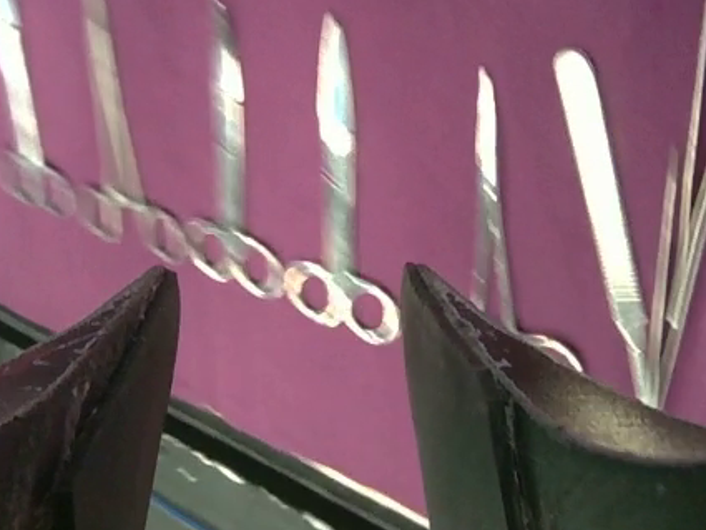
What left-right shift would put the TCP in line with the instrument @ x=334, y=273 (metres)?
0.016 metres right
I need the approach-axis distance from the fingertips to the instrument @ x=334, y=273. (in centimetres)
8.7 centimetres
